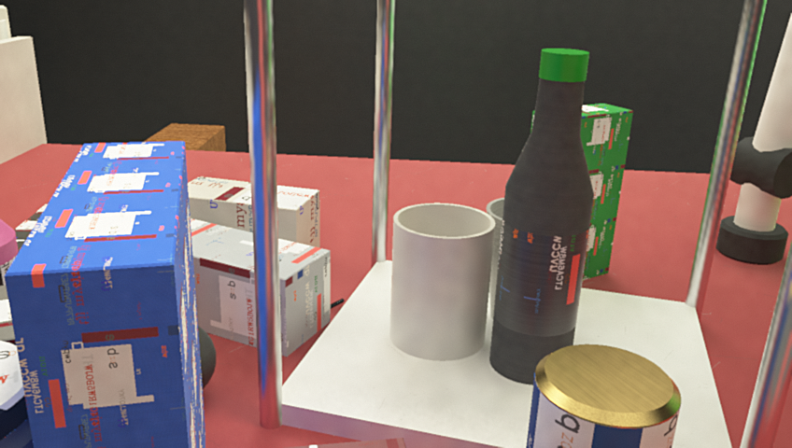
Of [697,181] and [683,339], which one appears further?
[697,181]

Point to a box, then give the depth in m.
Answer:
[111, 305], 0.248 m

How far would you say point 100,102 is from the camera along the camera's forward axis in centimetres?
321.4

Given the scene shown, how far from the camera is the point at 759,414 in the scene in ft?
1.273

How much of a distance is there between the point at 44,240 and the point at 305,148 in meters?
3.030

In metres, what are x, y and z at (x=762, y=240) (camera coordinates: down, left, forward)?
(0.017, -0.392, 0.765)

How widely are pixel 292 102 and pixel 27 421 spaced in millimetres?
2969

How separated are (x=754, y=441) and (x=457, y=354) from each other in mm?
211

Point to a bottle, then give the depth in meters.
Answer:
[544,226], 0.471 meters

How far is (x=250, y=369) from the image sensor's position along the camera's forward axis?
0.550 meters

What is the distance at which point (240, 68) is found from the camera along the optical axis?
10.308ft

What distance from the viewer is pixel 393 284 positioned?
546mm

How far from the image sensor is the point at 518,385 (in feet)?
1.677

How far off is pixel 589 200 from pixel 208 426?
11.70 inches

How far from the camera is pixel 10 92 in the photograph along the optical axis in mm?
1050

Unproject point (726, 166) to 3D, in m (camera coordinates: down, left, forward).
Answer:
(-0.048, -0.273, 0.592)

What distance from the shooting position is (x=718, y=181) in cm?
59.7

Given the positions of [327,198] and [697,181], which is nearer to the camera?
[327,198]
